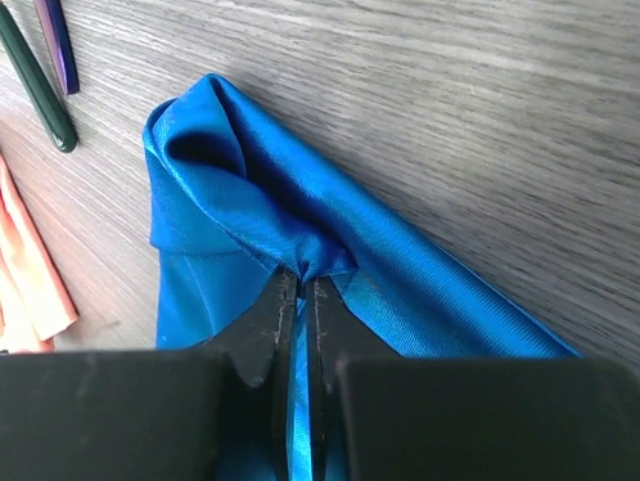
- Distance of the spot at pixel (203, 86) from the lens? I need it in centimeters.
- 15.4 cm
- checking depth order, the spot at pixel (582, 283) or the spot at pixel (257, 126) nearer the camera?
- The spot at pixel (582, 283)
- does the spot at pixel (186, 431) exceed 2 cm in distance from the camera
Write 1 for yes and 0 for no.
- 1
